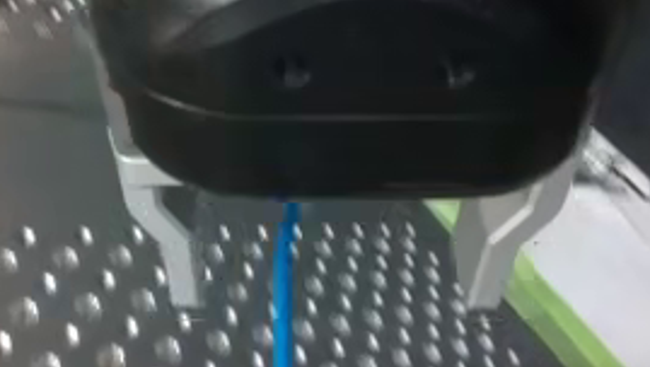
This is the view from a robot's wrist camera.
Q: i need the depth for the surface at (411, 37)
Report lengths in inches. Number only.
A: 3.0
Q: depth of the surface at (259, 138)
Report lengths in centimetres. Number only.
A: 8.5
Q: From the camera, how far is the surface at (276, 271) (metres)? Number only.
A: 0.283
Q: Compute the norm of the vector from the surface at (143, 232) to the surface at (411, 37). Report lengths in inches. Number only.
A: 8.0
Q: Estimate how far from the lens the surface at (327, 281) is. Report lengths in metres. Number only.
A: 0.300
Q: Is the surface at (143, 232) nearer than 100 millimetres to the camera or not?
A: no
